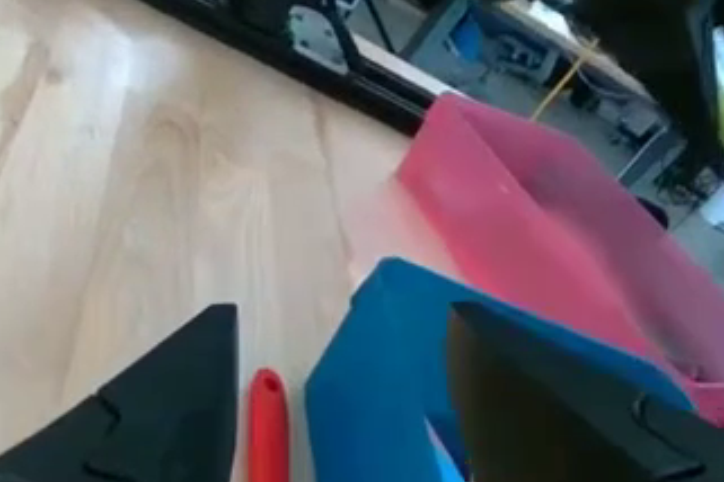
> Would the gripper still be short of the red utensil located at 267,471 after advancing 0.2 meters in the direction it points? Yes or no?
No
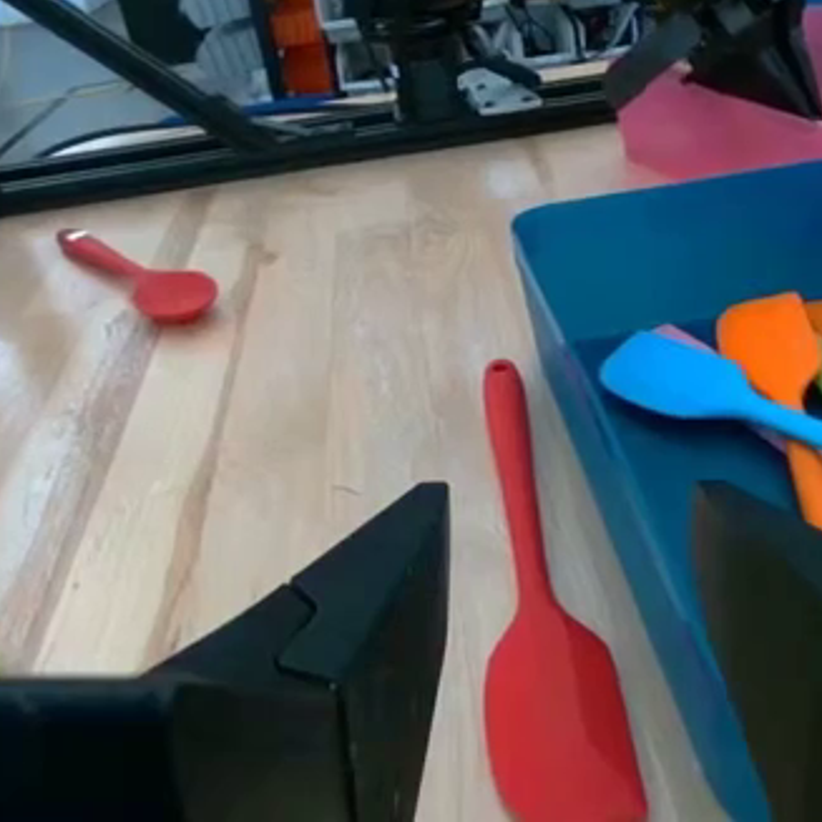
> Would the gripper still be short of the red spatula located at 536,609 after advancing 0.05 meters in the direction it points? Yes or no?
Yes
